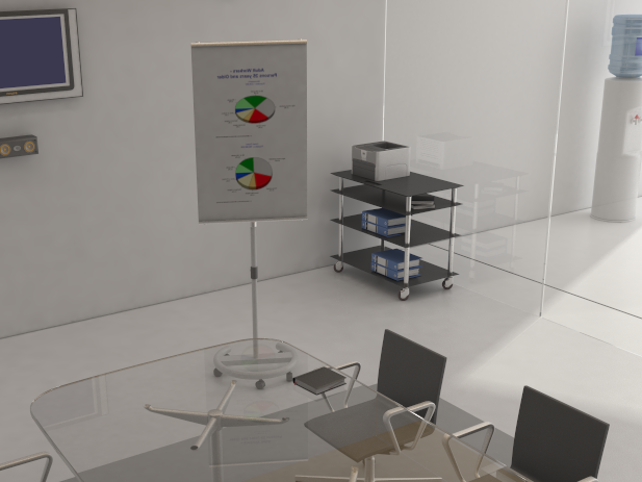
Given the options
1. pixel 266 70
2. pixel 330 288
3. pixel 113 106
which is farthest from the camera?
pixel 330 288

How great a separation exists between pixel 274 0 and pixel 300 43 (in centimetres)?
195

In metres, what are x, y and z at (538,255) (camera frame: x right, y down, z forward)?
(1.57, 0.11, 6.82)

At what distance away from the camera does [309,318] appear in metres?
6.87

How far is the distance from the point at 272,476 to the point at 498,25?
174 inches

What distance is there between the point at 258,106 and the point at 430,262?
9.51ft

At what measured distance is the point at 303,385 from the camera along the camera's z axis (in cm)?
408

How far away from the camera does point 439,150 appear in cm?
750

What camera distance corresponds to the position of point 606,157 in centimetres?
621

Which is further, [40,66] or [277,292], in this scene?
[277,292]

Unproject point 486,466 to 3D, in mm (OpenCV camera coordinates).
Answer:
(615, 842, 3455)

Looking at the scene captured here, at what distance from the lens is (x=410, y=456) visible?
3520mm

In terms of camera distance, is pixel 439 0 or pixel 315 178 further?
pixel 315 178

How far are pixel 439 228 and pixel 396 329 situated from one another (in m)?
1.21

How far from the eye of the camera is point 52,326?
21.9 ft

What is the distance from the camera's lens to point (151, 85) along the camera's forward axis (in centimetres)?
670

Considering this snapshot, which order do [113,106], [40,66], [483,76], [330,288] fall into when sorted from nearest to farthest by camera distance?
[40,66], [113,106], [483,76], [330,288]

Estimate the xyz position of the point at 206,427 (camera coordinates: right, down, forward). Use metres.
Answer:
(-0.47, 0.76, 3.72)

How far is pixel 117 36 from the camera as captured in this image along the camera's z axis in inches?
254

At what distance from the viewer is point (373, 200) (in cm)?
739

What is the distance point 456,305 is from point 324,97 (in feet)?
6.59

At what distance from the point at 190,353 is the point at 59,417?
0.83m

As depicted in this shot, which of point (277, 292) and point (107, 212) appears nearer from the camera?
point (107, 212)
